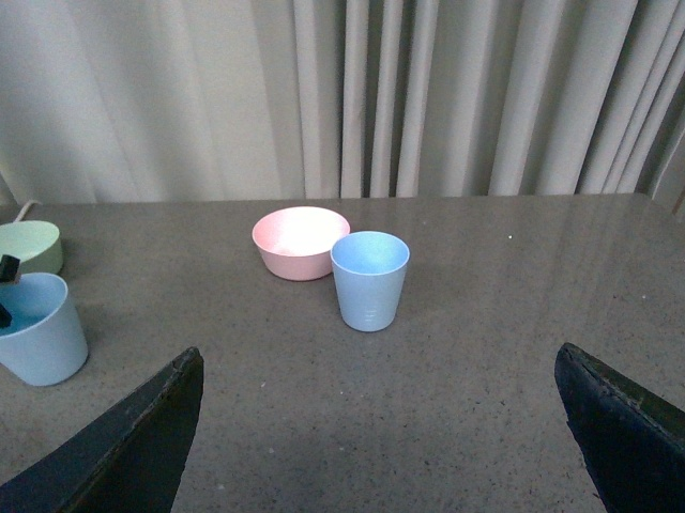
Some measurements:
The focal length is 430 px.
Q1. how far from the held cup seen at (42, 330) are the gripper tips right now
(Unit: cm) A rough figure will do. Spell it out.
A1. thirty-eight centimetres

